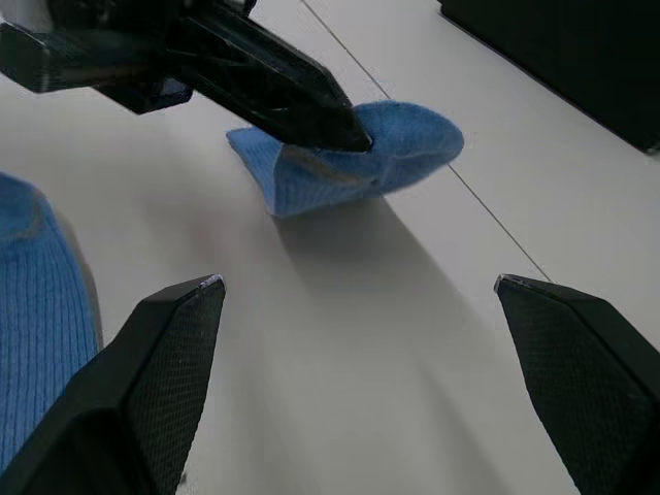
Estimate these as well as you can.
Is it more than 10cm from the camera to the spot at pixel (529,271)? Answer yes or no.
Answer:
Yes.
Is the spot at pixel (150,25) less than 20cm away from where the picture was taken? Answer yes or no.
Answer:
Yes.
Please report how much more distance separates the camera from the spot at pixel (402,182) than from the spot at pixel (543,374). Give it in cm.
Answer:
12.1cm.
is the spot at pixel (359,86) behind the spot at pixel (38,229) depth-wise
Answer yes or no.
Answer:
Yes.
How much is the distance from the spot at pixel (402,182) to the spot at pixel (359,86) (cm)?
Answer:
18.4cm.
